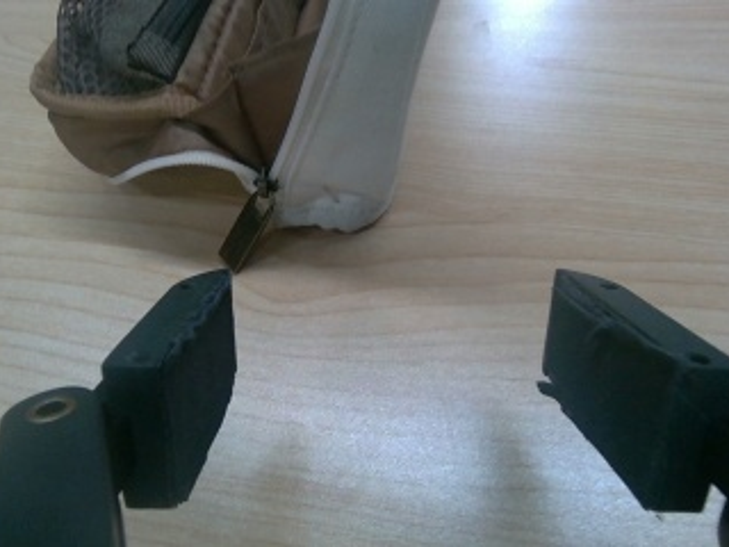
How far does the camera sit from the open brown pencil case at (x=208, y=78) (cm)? ~14.1 centimetres
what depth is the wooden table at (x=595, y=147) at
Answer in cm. ~18.1 centimetres
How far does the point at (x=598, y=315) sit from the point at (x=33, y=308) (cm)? ~15.9 centimetres
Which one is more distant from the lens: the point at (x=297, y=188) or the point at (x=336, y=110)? the point at (x=297, y=188)
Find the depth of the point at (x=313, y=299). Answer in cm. ~14.9 centimetres
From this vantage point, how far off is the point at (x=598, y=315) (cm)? ~8.2 centimetres
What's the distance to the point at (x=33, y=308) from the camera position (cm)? ~15.2 centimetres
